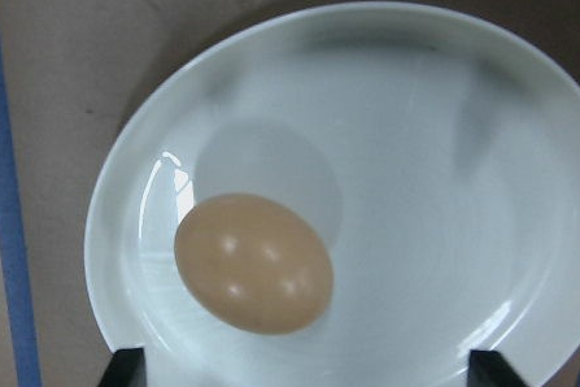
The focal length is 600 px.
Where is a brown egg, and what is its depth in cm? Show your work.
Location: (254, 262)
Opposite edges: (208, 310), (300, 218)
Size in pixels = sqrt((300 - 208)^2 + (310 - 218)^2) = 130 px
Physical size ≈ 4.8 cm
Depth = focal length * physical size / size in pixels = 600 * 4.8 / 130 = 22.2 cm
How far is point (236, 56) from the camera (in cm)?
18.5
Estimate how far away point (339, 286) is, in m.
0.230
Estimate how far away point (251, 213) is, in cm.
21.3
